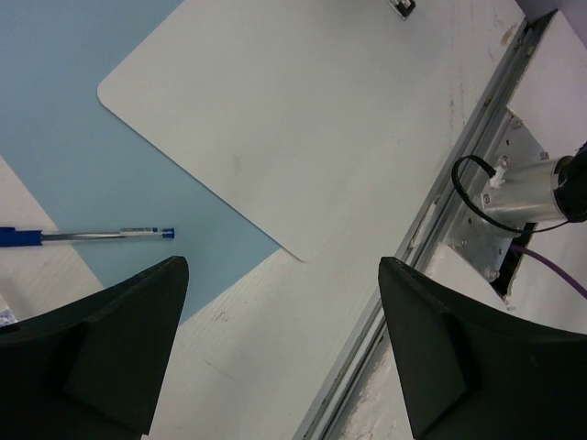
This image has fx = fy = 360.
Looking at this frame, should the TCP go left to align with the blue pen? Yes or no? Yes
